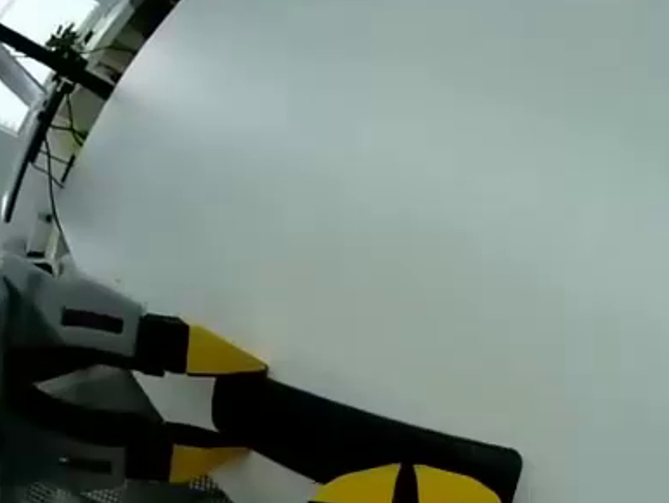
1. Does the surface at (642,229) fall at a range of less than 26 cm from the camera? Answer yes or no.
Yes.
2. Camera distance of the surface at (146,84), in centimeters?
42.1 cm.
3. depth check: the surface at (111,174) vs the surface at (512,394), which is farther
The surface at (111,174).
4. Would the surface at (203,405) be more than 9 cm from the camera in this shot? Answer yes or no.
Yes.
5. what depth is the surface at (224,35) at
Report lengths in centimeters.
33.3 cm.
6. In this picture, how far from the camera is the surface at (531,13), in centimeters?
15.9 cm.
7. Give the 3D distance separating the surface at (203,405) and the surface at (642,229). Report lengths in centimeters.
24.0 cm.
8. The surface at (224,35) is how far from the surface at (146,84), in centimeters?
16.5 cm.
